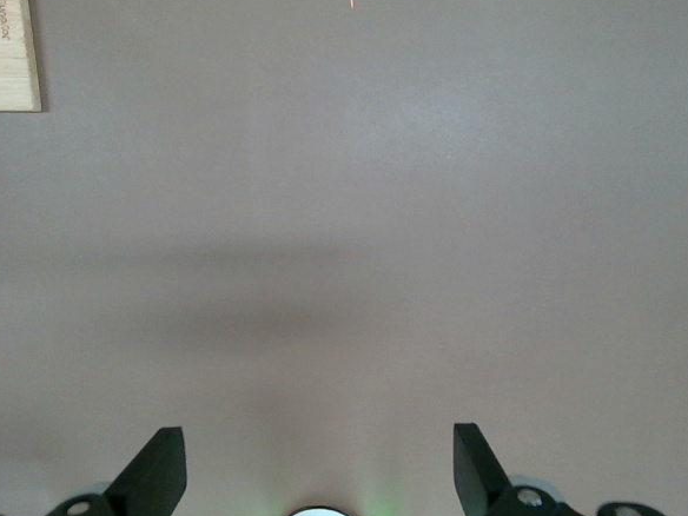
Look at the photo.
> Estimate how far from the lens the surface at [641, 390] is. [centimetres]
The surface at [641, 390] is at a depth of 66.5 centimeters.
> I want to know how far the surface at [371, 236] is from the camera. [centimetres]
The image puts the surface at [371, 236] at a depth of 63.5 centimeters.
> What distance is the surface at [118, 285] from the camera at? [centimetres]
The distance from the camera to the surface at [118, 285] is 66.1 centimeters.
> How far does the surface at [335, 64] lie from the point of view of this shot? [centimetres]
The depth of the surface at [335, 64] is 59.4 centimeters.
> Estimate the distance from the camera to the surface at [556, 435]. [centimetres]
The depth of the surface at [556, 435] is 68.4 centimeters.
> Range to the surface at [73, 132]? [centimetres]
Along the camera's viewing axis, the surface at [73, 132] is 62.2 centimeters out.
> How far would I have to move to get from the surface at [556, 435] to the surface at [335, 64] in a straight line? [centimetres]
A string stretched from the surface at [556, 435] to the surface at [335, 64] would measure 62.9 centimeters.
